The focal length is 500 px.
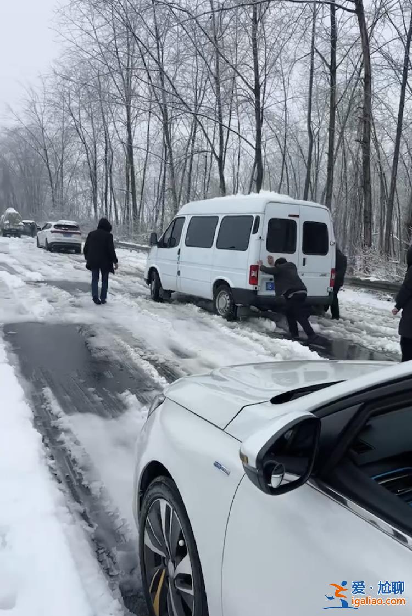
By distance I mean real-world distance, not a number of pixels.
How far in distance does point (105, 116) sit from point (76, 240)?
56.0 ft

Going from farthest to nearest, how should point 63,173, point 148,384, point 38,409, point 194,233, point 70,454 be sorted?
1. point 63,173
2. point 194,233
3. point 148,384
4. point 38,409
5. point 70,454

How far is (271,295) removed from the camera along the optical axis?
9.34 metres

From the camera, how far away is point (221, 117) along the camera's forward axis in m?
24.2

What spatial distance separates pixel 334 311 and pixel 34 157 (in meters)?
65.1

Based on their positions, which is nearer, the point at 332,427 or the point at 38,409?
the point at 332,427

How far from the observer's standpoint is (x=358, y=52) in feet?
64.4

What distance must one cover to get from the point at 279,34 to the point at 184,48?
5463mm

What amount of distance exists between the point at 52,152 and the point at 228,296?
5470 centimetres

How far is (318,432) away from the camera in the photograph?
1.59m

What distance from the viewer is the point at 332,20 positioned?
18594 millimetres

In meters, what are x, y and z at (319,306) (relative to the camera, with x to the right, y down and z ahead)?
(2.52, -0.03, 11.19)

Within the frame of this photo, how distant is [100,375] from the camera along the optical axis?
6336 millimetres

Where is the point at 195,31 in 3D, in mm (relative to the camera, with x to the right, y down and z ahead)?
(-402, -10934, 19875)

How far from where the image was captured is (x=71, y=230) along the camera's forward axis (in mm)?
26906

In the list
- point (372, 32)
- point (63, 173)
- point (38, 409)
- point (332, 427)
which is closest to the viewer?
point (332, 427)

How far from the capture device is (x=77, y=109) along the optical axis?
148 ft

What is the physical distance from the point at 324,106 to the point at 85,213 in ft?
135

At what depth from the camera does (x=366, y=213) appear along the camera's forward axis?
17.2 metres

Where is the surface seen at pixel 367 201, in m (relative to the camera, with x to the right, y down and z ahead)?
(5.49, -3.60, 17.05)

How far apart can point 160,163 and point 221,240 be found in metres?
32.6

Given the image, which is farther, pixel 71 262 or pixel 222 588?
pixel 71 262

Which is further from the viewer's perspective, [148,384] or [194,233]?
[194,233]
